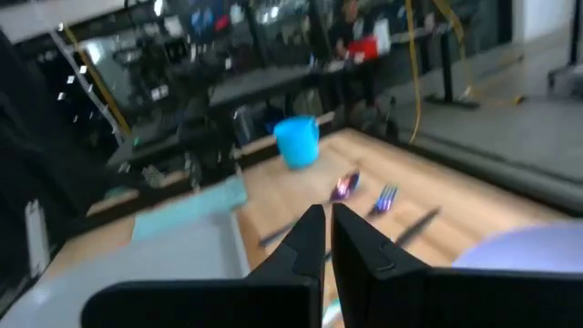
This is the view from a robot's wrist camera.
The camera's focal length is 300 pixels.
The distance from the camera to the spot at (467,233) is 14 in.
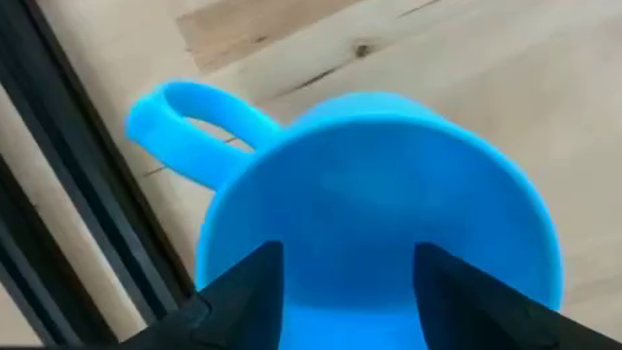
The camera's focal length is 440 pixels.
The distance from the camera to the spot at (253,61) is 7 in.
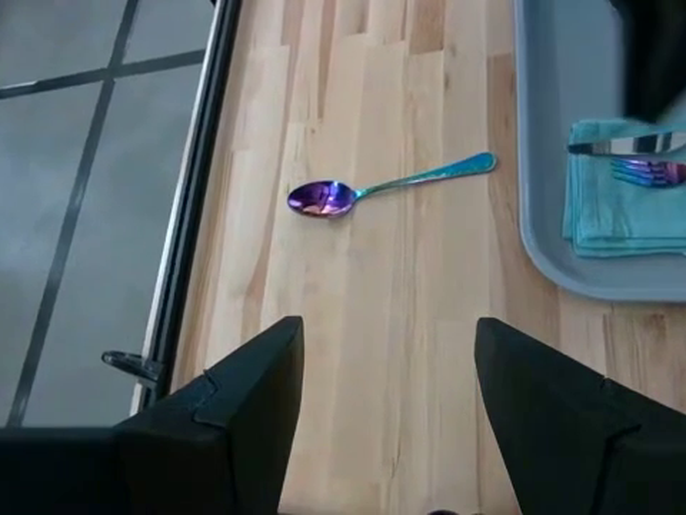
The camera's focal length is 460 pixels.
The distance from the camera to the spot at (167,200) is 68 in.
